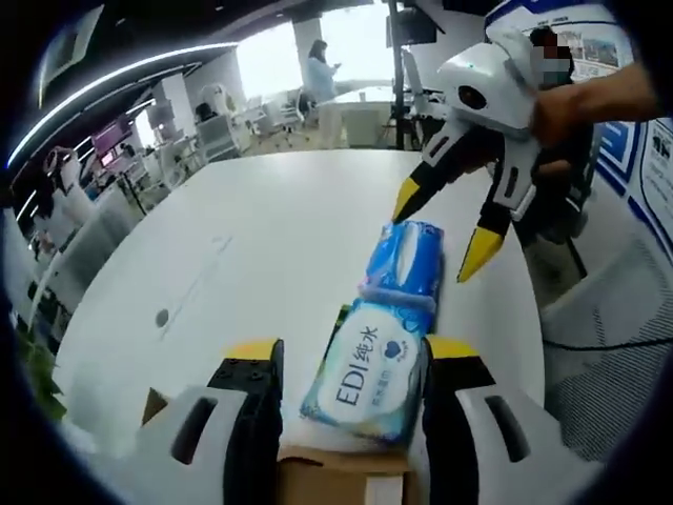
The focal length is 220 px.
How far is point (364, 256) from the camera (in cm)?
35.2
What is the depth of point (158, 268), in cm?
39.0
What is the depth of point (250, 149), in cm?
336.1
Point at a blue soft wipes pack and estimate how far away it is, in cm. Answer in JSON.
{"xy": [403, 278], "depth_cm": 23.9}
